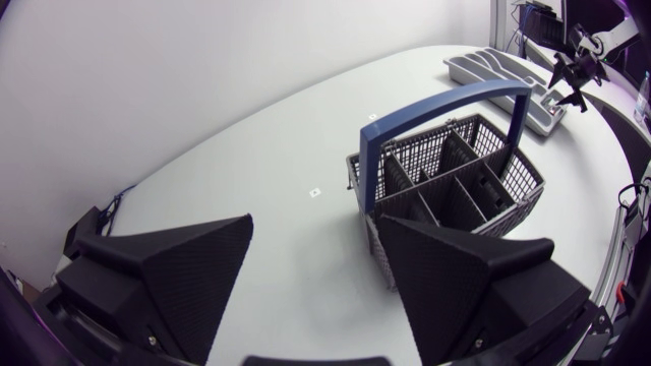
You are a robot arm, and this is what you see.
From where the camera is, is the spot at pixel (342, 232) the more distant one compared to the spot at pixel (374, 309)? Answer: Yes.
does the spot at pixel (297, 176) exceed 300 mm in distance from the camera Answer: Yes.
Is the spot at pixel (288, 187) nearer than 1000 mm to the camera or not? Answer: Yes.
